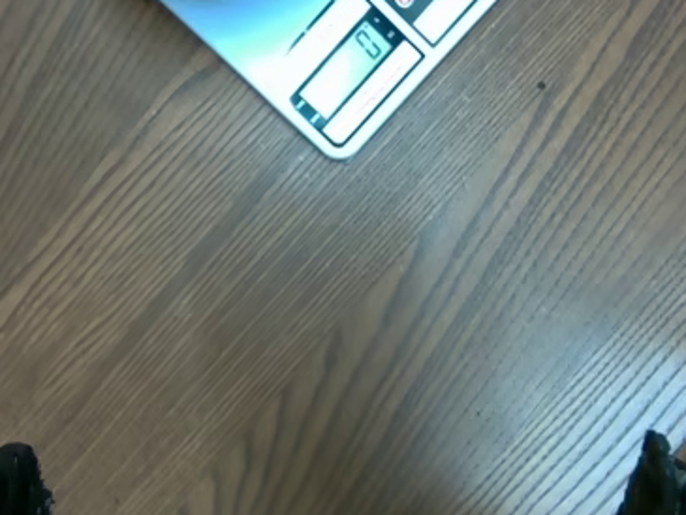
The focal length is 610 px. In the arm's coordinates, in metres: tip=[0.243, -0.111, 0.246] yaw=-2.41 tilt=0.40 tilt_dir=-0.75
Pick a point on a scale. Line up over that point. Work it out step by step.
Scale: pixel (335, 17)
Spot straight below the gripper: (359, 297)
Offset right in the image: about -0.013 m
Offset up in the image: about 0.150 m
Image right, in the arm's axes = (cos(yaw), sin(yaw)) = (cos(-2.41), sin(-2.41)) = (-0.744, -0.668)
Image up, in the arm's axes = (-sin(yaw), cos(yaw)) = (0.668, -0.744)
Move = offset right * image right + offset up * image up = -0.013 * (-0.744, -0.668) + 0.150 * (0.668, -0.744) = (0.110, -0.103) m
Goal = tip + move = (0.243, -0.111) + (0.110, -0.103) = (0.353, -0.214) m
Length of the move = sqrt(0.110^2 + (-0.103)^2) = 0.151 m
Lined up to begin with (within 0.02 m)? 0.151 >= 0.02, so no
